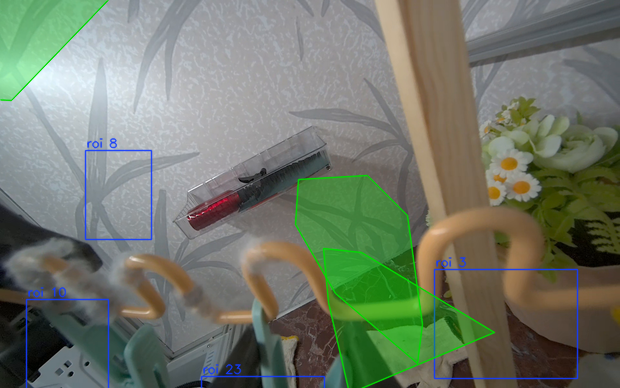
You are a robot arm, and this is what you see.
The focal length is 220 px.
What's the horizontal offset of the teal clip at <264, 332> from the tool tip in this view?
Left by 1.5cm.
